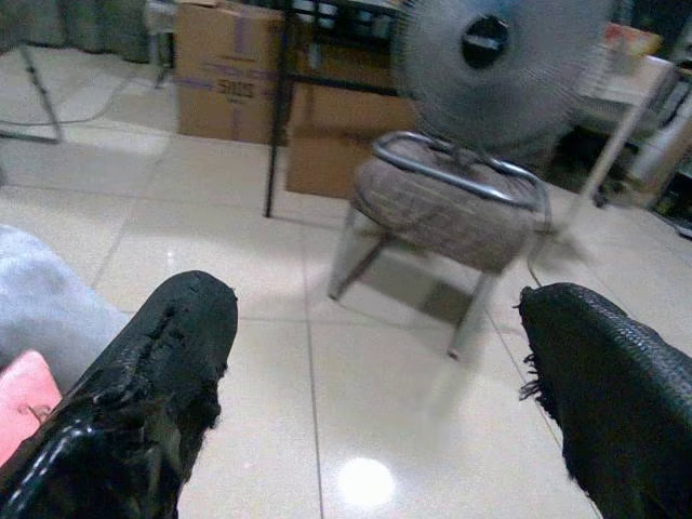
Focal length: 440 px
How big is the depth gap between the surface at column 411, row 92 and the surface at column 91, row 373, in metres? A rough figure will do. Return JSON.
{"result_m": 0.96}
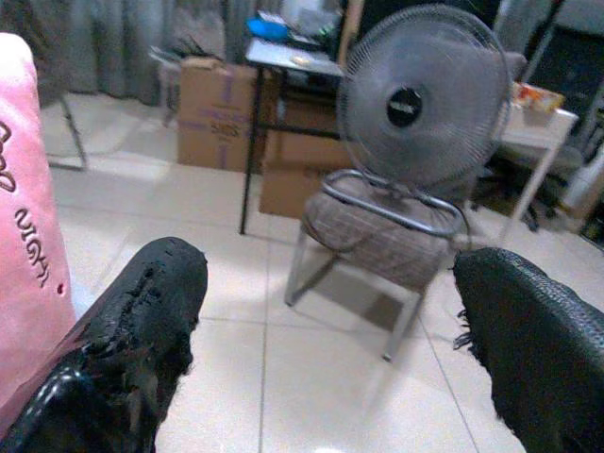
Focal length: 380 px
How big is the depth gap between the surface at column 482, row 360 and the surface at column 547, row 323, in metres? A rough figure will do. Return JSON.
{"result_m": 0.02}
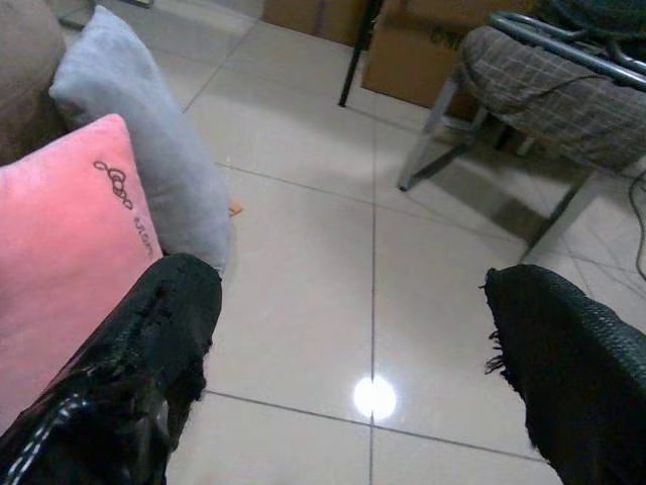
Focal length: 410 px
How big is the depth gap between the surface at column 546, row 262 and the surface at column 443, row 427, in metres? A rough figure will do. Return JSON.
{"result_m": 0.35}
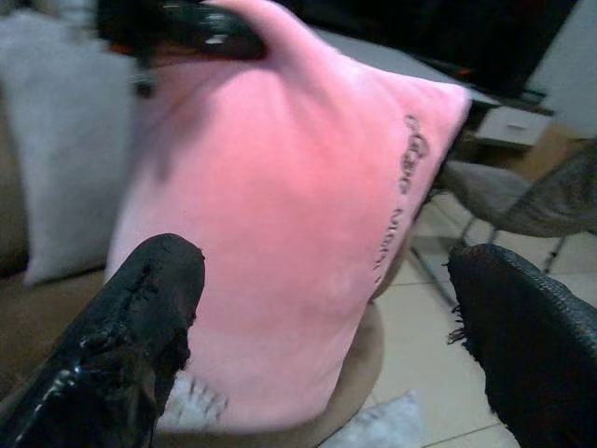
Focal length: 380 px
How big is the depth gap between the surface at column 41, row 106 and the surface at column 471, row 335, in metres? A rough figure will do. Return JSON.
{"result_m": 0.41}
